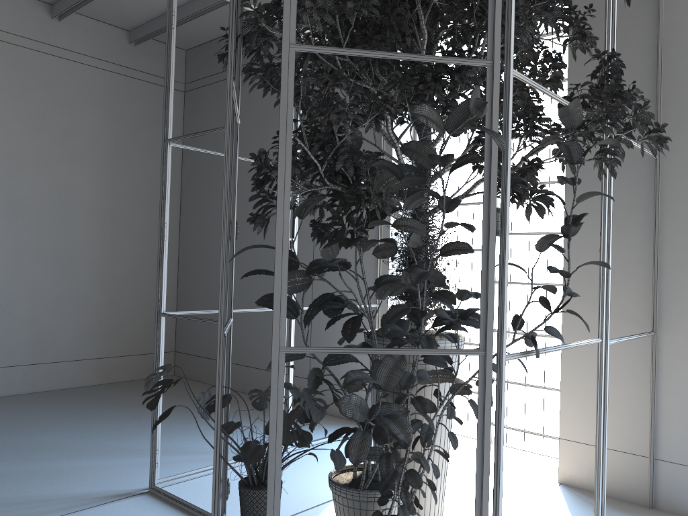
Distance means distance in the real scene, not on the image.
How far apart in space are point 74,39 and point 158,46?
3.60 feet

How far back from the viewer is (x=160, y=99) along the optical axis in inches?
303

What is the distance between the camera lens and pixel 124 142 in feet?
24.0

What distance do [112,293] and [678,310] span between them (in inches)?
237

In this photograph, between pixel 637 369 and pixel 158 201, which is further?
pixel 158 201

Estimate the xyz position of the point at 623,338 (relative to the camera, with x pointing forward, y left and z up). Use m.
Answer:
(3.35, -1.57, -0.45)

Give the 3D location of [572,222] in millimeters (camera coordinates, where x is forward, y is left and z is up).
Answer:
(2516, -966, 152)

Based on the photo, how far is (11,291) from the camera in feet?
21.0

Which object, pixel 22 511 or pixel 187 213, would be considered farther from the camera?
pixel 187 213

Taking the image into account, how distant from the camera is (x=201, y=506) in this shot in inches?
142

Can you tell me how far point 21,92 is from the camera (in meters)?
6.44

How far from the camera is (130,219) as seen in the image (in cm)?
740

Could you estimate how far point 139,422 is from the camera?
5.48 metres

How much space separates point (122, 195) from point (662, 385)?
20.1 feet

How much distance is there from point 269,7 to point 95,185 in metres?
4.76

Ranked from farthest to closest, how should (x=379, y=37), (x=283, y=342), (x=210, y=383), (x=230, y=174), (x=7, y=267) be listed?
(x=210, y=383) > (x=7, y=267) > (x=230, y=174) > (x=379, y=37) > (x=283, y=342)

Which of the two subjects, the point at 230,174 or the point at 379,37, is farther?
the point at 230,174

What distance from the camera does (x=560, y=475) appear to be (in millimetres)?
4210

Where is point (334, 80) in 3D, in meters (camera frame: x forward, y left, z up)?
(2.76, 0.05, 0.82)

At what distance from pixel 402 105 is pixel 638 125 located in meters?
1.26

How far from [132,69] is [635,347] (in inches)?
253

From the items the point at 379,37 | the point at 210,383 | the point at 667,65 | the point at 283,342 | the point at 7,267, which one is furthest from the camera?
the point at 210,383

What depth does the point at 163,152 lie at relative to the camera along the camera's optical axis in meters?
3.84
